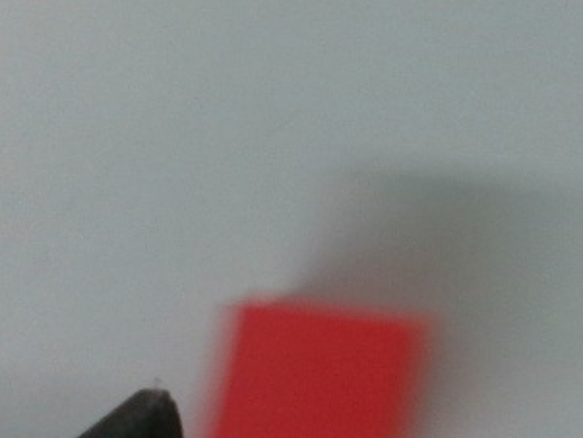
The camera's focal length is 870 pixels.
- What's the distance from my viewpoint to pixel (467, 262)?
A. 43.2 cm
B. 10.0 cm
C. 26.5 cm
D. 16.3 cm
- C.
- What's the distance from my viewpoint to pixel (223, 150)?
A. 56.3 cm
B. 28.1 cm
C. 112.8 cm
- B.
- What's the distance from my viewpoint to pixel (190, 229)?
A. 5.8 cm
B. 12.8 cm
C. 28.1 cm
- C.
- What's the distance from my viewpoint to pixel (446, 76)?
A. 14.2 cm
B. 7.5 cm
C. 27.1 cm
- C.
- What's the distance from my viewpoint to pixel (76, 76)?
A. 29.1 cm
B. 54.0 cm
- A.
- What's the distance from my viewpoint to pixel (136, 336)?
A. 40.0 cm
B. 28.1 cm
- B.
